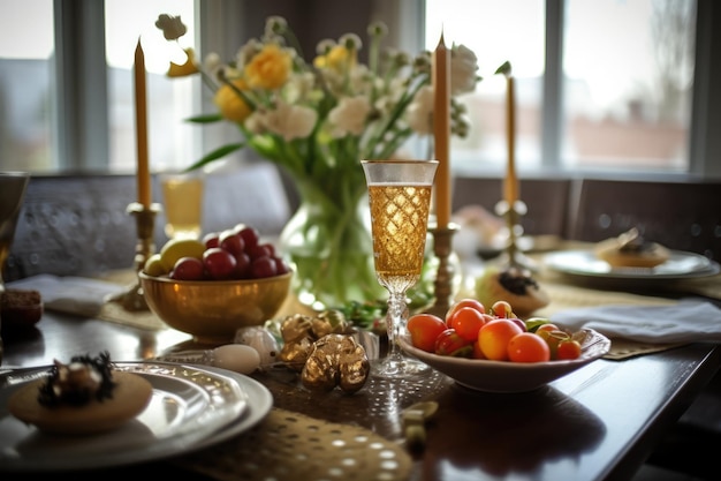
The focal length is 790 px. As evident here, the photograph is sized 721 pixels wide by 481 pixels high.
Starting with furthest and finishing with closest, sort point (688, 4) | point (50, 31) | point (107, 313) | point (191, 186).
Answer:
1. point (688, 4)
2. point (50, 31)
3. point (191, 186)
4. point (107, 313)

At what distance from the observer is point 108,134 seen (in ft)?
10.9

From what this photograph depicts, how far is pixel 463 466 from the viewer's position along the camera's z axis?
724mm

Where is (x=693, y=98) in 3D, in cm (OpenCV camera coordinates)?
(162, -69, 383)

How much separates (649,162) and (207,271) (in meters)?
3.69

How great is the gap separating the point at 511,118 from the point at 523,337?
3.12 ft

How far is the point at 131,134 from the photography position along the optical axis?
11.6ft

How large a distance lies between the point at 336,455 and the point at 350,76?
90 cm

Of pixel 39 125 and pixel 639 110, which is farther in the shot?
pixel 639 110

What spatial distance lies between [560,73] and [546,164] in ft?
1.67

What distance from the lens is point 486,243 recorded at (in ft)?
7.31

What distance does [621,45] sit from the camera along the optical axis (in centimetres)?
427

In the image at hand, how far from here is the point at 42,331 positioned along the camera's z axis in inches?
51.0

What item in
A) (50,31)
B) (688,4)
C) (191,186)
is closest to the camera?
(191,186)

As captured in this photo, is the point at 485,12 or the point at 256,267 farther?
the point at 485,12

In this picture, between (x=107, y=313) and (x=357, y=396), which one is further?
(x=107, y=313)

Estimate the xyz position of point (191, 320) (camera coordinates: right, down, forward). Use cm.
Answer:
(-25, 12, 118)

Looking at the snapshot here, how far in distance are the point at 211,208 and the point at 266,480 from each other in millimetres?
1993

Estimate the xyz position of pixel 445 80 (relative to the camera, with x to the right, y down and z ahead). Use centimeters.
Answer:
(14, -26, 128)

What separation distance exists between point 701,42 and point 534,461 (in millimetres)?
3573

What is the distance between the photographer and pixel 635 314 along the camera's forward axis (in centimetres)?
135

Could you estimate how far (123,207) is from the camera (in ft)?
7.28

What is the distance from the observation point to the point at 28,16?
116 inches
